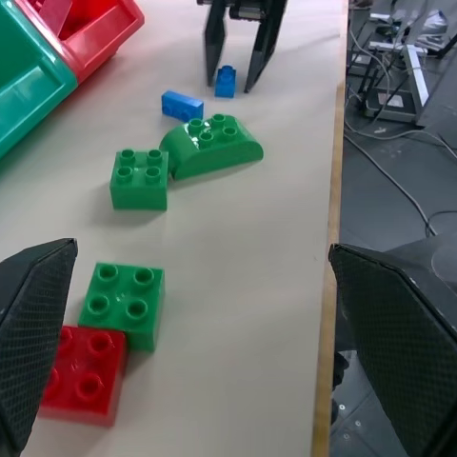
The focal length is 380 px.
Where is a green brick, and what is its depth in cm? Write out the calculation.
Position in the image: (124, 299)
Edge pixels: (85, 299), (161, 312)
Span in the image = √((161 − 85)² + (312 − 299)²) = 77 px
Actual span ≈ 3.2 cm
Depth = focal length × actual span ÷ span in the image = 380 × 3.2 ÷ 77 = 15.8 cm
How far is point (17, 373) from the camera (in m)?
0.066
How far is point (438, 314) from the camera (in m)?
0.065
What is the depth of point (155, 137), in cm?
27.2
